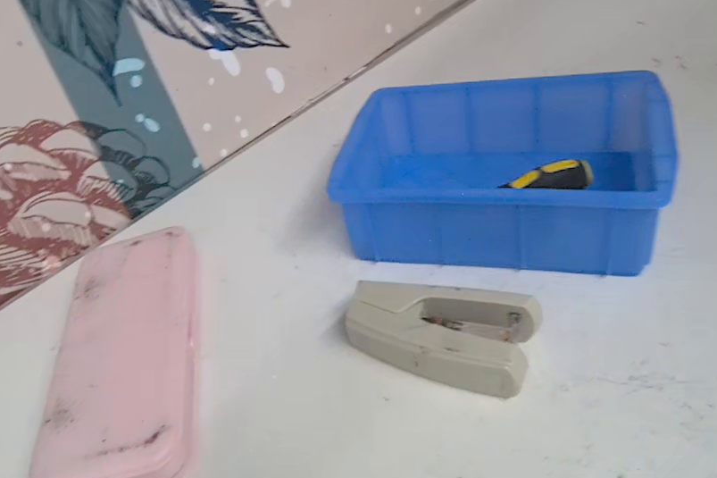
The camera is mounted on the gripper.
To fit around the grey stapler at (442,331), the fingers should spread 4.9 centimeters.
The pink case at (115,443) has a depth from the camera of 32.6 centimeters.
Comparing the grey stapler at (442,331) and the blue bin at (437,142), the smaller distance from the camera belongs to the grey stapler.
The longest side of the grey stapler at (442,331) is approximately 9.5 centimeters.
